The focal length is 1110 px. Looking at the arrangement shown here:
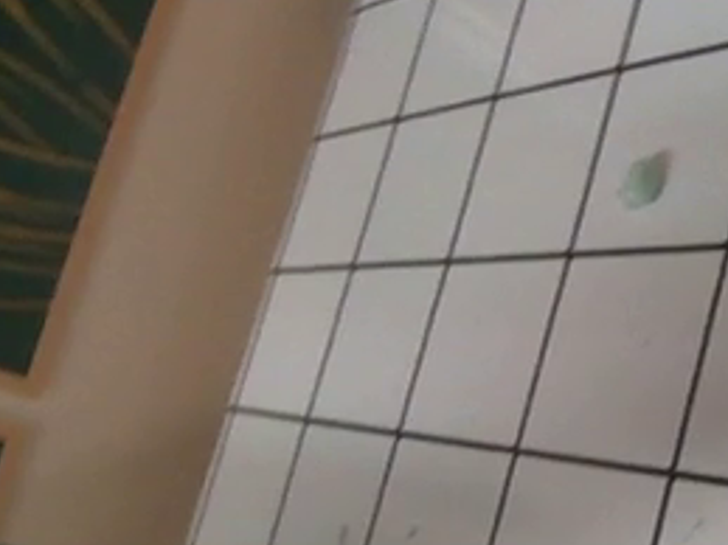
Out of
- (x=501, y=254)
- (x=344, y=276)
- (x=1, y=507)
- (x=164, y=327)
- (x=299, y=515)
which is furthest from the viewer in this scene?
(x=164, y=327)

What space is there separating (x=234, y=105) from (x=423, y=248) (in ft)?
0.939

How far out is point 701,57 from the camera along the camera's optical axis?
1.696ft

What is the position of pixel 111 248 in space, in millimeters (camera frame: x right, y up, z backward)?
(-175, 14, -828)

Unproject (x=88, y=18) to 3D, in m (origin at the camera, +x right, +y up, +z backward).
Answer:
(-0.186, 0.173, -0.836)

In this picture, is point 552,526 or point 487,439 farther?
point 487,439

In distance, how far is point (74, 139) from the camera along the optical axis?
824 mm

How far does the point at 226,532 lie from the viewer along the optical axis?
72.5 cm

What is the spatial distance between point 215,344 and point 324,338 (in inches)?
6.71

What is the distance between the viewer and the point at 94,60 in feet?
2.741

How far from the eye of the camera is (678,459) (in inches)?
17.17

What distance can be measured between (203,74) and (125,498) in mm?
317

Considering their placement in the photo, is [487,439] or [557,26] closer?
[487,439]

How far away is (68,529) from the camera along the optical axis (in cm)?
79.4

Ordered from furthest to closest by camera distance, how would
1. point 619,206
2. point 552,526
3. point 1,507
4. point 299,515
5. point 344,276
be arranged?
point 1,507 > point 344,276 > point 299,515 > point 619,206 > point 552,526

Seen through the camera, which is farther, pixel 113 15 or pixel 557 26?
pixel 113 15

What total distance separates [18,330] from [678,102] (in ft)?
1.582

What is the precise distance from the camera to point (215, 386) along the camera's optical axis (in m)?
0.846

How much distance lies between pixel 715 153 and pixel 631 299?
75mm

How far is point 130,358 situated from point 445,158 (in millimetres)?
294

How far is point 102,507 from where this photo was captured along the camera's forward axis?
0.807m

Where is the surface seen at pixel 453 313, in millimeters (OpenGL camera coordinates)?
(49, -22, -606)

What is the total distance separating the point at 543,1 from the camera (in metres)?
0.646
